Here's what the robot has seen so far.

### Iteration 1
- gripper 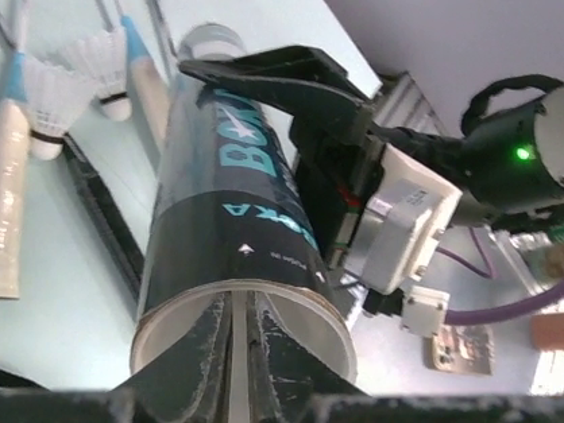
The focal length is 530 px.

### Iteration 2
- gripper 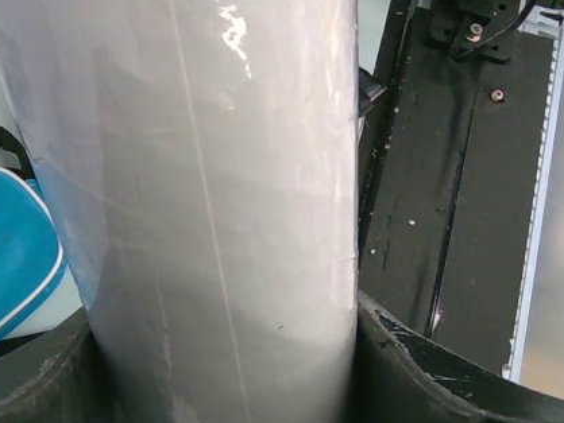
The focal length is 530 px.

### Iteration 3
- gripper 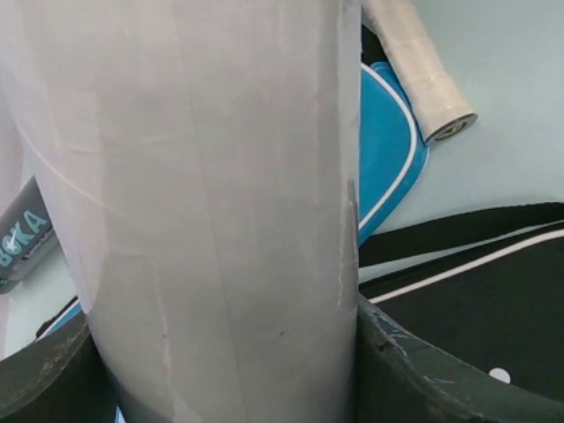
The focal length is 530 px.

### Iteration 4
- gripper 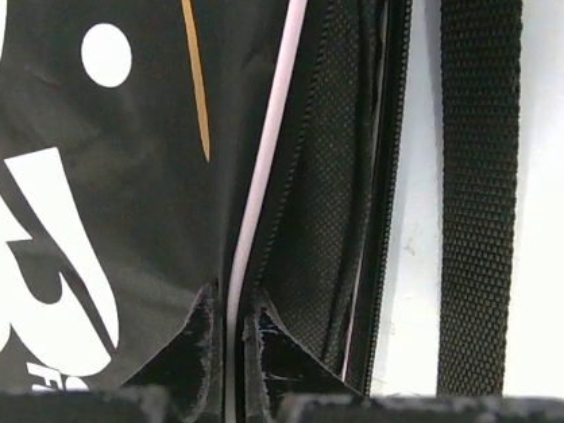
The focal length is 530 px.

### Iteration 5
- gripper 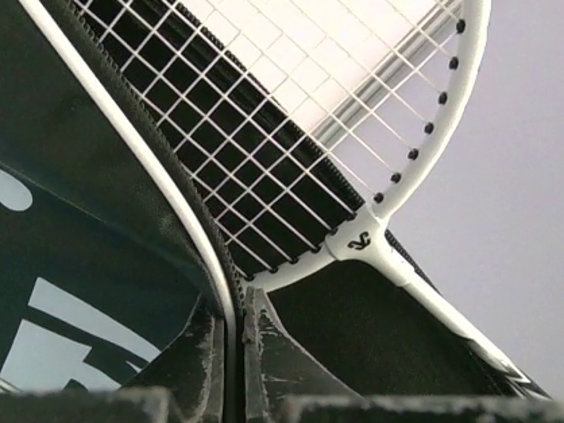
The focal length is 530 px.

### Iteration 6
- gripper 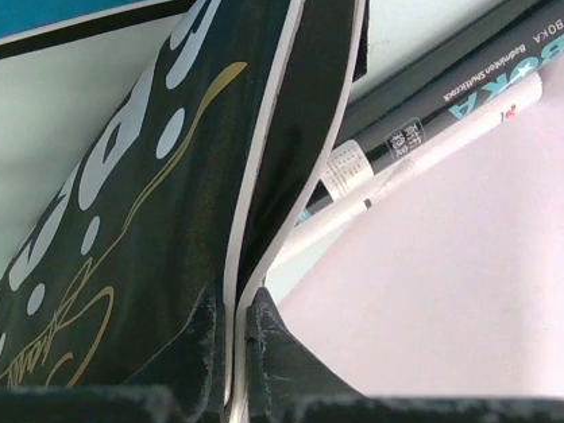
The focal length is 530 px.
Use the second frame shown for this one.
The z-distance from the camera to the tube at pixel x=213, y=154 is 7.7 cm.
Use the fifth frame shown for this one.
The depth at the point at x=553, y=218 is 82.0 cm.
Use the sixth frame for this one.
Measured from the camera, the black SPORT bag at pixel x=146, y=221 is 19.4 cm away.
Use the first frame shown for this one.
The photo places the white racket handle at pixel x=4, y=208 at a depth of 39.0 cm.
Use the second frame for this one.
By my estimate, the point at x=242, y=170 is 8.0 cm from the camera.
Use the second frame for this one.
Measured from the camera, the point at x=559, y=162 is 42.8 cm away.
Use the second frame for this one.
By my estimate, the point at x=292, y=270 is 9.1 cm from the camera.
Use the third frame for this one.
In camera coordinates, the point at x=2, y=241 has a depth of 55.9 cm.
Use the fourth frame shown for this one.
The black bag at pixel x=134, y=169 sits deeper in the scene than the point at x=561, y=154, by 3.7 cm.
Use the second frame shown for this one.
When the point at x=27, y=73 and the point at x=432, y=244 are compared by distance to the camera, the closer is the point at x=27, y=73.
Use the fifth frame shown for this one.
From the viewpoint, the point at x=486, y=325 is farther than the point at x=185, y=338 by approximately 74.6 cm.
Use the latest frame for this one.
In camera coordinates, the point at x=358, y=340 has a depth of 88.0 cm.
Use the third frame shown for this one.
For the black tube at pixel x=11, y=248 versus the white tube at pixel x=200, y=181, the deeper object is the black tube.
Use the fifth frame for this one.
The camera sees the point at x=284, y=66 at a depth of 83.9 cm.
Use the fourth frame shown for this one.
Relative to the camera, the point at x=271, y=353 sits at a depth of 9.4 cm.
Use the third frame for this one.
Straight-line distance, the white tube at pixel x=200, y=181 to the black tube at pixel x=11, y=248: 56.2 cm.
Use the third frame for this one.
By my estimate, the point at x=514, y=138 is 29.7 cm from the camera.
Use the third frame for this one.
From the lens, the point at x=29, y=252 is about 56.1 cm away.
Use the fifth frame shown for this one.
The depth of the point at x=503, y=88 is 88.9 cm.
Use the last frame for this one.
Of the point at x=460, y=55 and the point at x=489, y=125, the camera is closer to the point at x=460, y=55.
